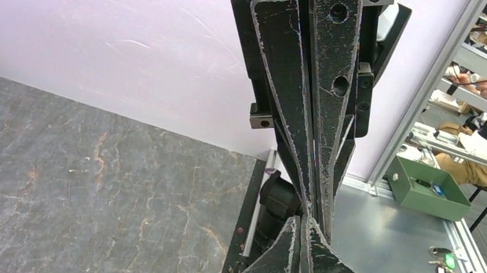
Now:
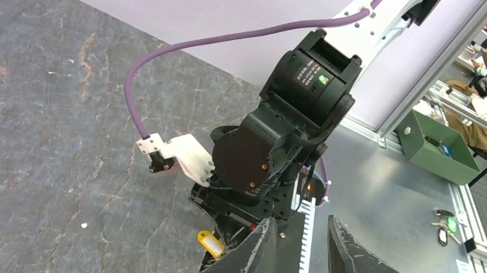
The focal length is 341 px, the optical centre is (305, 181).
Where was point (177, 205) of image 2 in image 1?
[181, 272]
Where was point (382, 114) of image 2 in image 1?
[369, 164]
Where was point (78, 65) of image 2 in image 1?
[94, 161]
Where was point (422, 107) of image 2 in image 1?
[410, 152]
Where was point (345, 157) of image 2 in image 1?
[340, 210]
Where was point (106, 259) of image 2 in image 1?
out of view
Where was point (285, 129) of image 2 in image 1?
moved
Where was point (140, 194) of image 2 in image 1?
[148, 266]
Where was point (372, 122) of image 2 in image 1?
[361, 174]
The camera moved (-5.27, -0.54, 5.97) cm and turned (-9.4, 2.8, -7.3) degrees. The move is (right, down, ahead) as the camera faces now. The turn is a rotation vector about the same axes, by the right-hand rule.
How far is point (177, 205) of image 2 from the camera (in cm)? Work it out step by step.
Same point in image 1: (181, 272)
Lens distortion: small
Corrected for the turn = (181, 272) rotated by (9.4, -2.8, 7.3) degrees = (158, 198)
Shift in x = 158 - 177 = -19 px
Pixels from centre = 158 - 305 = -147 px
Depth = (focal length × move right - pixels from centre × move ahead) / shift = (341 × (-5.27) - (-147) × 5.97) / (-19) = (-1797.07 - (-877.59)) / (-19) = -919.48 / (-19) = 48.4 cm
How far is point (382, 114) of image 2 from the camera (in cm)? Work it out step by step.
Same point in image 1: (369, 164)
Lens distortion: small
Corrected for the turn = (369, 164) rotated by (9.4, -2.8, 7.3) degrees = (358, 115)
Shift in x = 358 - 382 = -24 px
Pixels from centre = 358 - 305 = 53 px
Depth = (focal length × move right - pixels from centre × move ahead) / shift = (341 × (-5.27) - 53 × 5.97) / (-24) = (-1797.07 - 316.41) / (-24) = -2113.48 / (-24) = 88.1 cm
